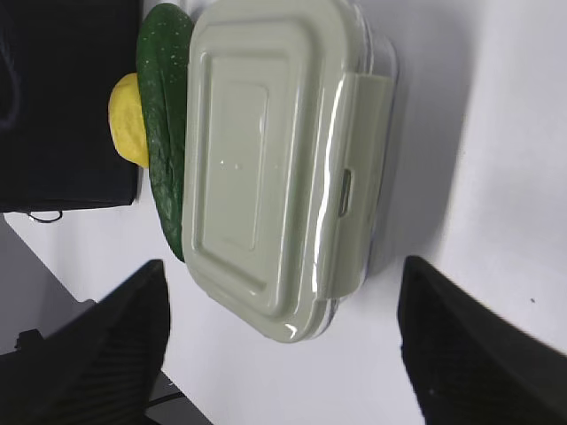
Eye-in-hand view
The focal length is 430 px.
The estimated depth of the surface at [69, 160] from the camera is 0.348 m.
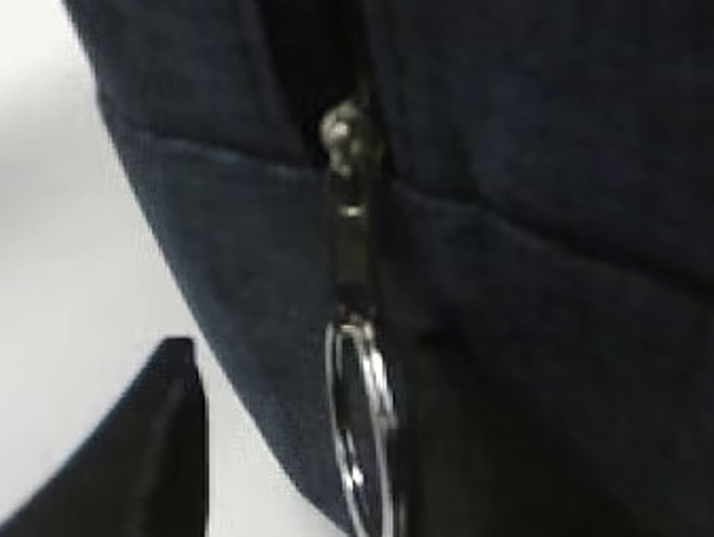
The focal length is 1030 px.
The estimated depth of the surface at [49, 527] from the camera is 0.079 m.
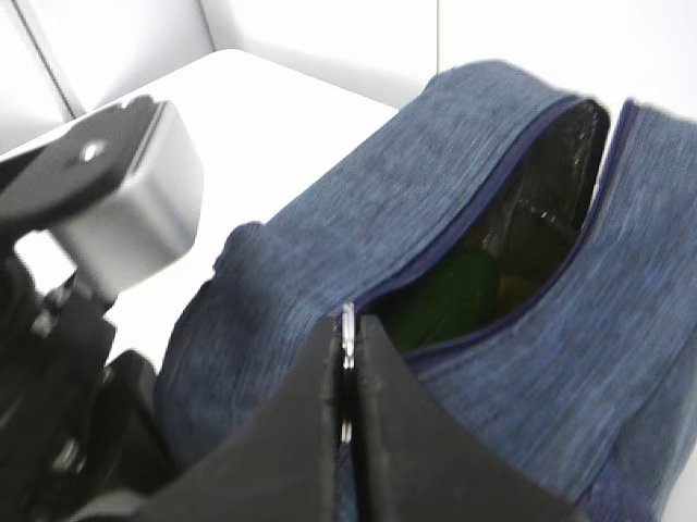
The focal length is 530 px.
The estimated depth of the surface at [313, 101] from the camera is 0.620 m.
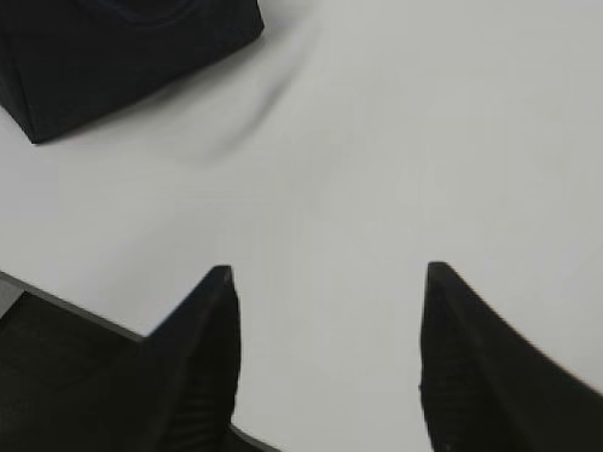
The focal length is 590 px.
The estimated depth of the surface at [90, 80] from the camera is 0.469 m.
